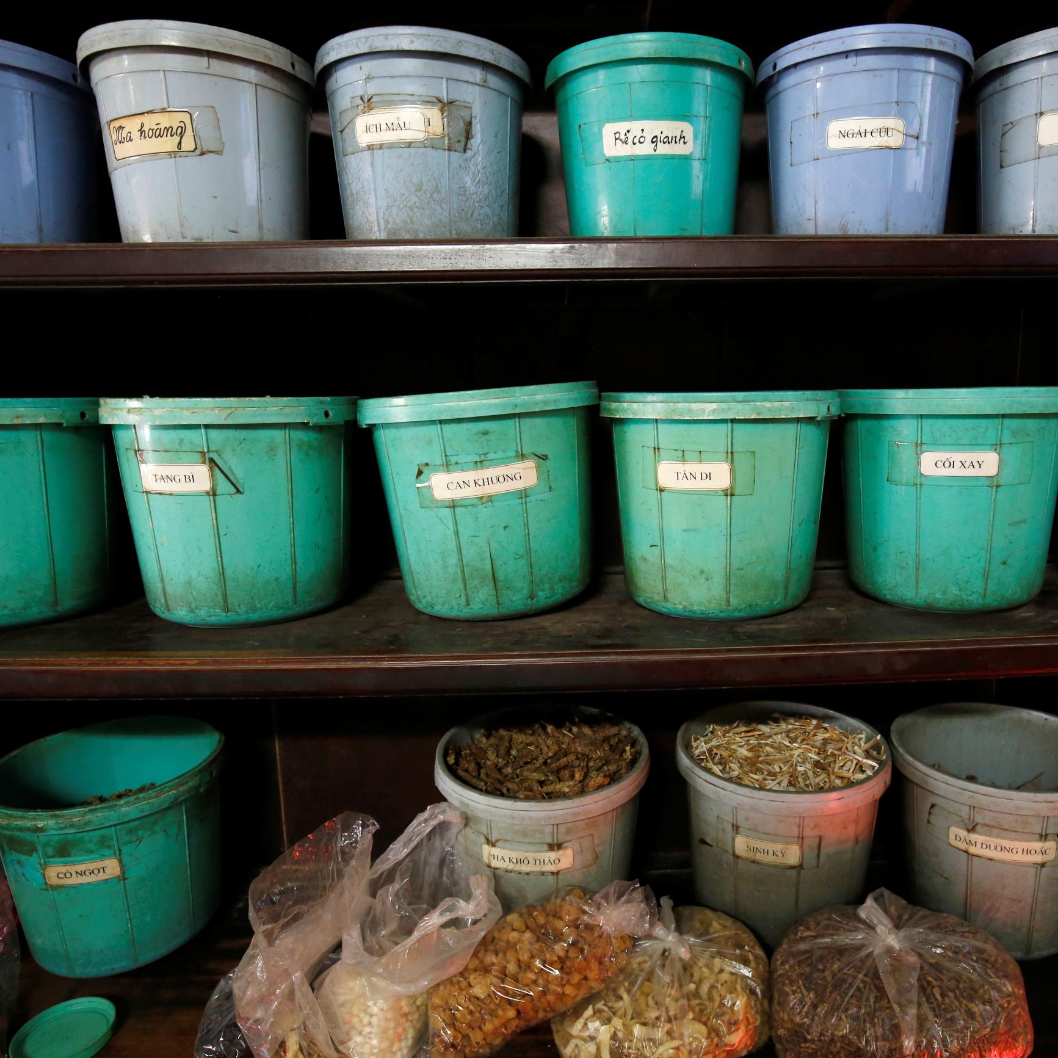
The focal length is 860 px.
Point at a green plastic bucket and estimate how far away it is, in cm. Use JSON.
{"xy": [110, 841], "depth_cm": 89.9}
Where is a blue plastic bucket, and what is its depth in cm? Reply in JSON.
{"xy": [863, 129], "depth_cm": 78.7}
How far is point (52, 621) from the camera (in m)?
0.89
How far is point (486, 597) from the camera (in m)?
0.85
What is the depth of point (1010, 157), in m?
0.82
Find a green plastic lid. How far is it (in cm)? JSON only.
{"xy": [226, 409], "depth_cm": 79.5}
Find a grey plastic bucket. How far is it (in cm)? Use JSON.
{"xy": [1002, 818], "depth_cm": 90.5}
